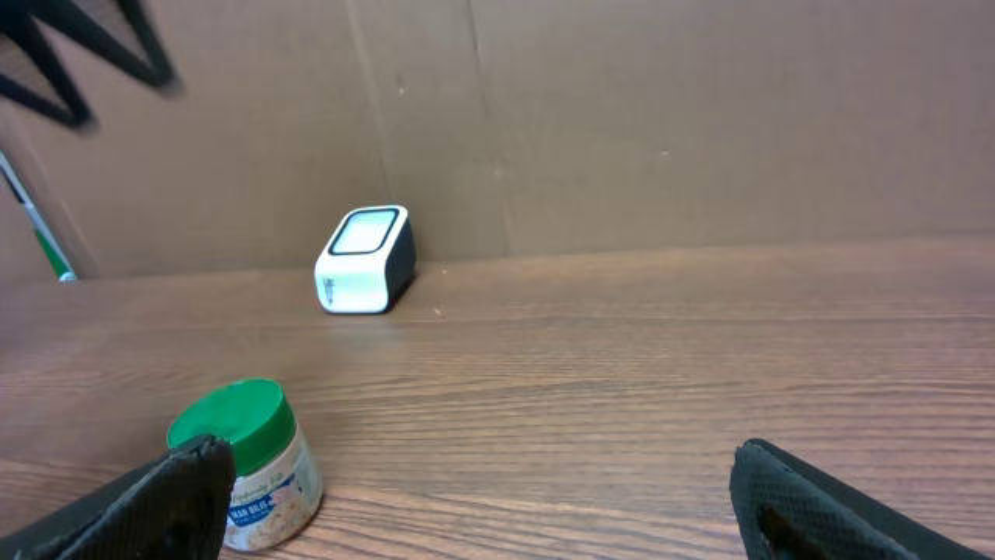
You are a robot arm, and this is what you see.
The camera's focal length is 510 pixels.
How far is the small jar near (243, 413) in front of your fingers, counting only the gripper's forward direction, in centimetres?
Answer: The axial distance from the jaws to the small jar near (243, 413) is 16.2 cm.
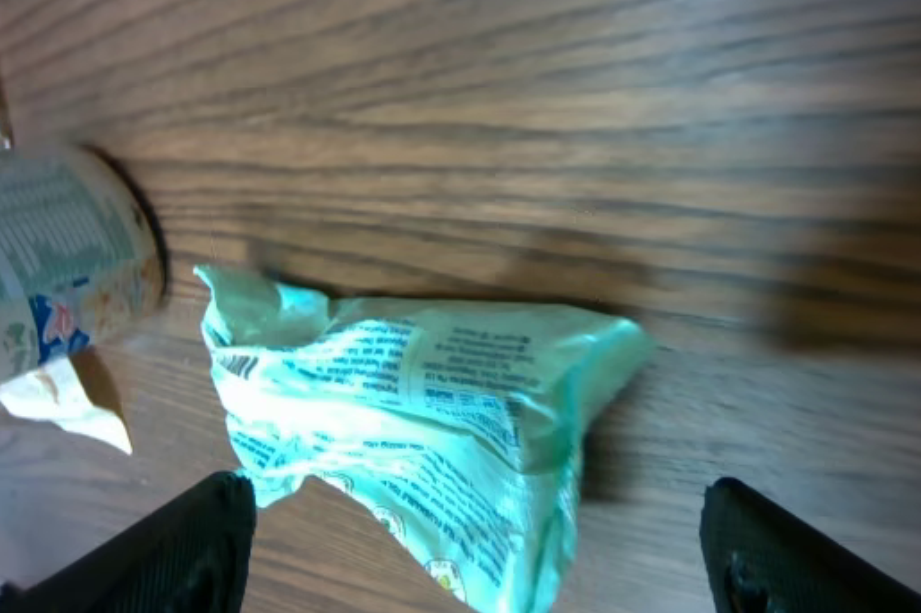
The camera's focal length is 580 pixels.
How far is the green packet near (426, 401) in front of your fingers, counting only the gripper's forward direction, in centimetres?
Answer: The axial distance from the jaws to the green packet near (426, 401) is 2.7 cm.
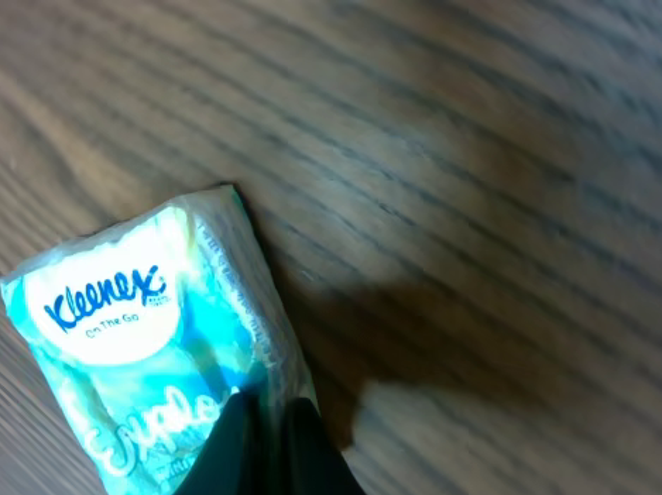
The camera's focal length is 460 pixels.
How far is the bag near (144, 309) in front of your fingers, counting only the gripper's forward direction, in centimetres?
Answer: The axial distance from the jaws to the bag near (144, 309) is 0.7 cm.
